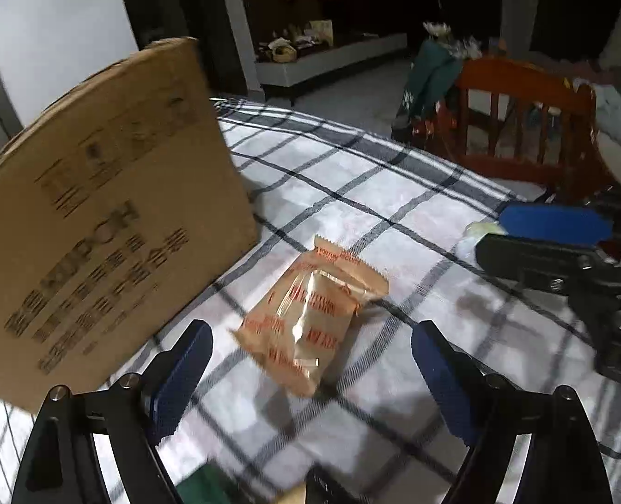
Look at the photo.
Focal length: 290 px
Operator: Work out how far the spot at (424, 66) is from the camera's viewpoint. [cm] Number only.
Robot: 32.3
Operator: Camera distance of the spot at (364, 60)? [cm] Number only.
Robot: 230.3
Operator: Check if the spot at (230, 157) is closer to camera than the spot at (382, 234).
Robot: Yes
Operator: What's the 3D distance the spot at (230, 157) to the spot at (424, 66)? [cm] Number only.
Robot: 34.7
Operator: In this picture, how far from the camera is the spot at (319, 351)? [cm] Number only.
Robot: 12.5
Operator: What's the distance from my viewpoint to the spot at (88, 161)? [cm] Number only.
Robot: 8.8
